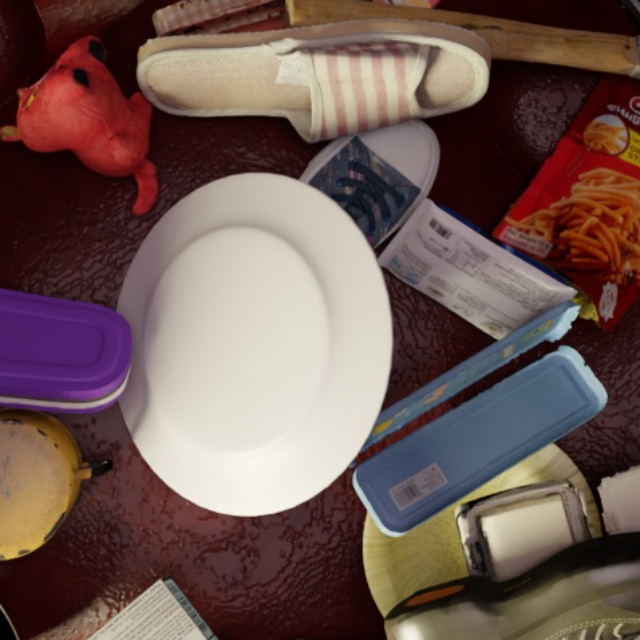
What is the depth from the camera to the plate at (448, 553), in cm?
94.3
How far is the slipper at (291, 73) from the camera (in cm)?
89.8
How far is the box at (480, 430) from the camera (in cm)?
89.6
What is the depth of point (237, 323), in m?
0.860
